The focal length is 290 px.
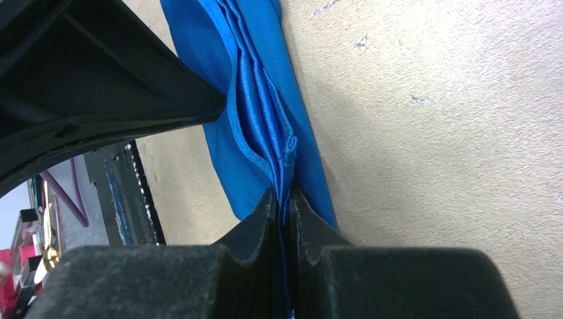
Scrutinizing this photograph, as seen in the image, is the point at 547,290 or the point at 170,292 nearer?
the point at 170,292

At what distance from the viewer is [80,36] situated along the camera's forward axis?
11.3 cm

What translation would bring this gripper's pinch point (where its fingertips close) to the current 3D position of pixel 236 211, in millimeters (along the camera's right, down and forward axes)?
(-29, 13, 27)

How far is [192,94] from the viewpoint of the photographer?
0.498 feet

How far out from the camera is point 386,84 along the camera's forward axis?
121 millimetres

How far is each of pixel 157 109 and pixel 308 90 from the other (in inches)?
2.92

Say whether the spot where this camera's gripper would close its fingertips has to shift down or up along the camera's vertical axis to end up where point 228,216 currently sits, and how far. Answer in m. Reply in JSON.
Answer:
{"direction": "down", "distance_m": 0.020}

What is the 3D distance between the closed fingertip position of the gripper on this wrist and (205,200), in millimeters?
88

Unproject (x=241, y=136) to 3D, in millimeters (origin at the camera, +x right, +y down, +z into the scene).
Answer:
(-23, -14, 147)

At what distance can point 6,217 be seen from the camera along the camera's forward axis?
2.557ft

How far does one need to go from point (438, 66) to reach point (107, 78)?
13.6 cm

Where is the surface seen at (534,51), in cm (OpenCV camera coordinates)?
(7.8, -3.6, 9.0)

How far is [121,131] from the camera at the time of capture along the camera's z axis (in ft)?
0.433

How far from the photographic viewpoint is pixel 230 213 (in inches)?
7.72

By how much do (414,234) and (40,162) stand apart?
154 millimetres

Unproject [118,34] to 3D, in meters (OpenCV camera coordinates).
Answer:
(-0.078, -0.060, 0.132)

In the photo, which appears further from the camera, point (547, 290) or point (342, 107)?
point (342, 107)

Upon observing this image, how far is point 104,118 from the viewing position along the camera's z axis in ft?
0.373

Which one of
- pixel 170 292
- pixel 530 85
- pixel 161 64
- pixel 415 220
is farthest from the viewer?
pixel 161 64

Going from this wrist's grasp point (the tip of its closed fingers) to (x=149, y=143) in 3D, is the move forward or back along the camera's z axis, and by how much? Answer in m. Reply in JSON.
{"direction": "forward", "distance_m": 0.121}

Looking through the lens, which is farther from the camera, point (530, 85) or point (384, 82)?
point (384, 82)

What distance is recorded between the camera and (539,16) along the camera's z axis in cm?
8.9

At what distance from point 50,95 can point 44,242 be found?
601 millimetres

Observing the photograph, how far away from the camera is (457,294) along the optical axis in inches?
1.20

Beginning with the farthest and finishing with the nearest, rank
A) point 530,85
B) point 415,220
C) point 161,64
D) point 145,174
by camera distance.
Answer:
point 145,174, point 161,64, point 415,220, point 530,85

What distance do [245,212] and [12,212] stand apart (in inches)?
37.55

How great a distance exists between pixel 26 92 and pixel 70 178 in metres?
0.403
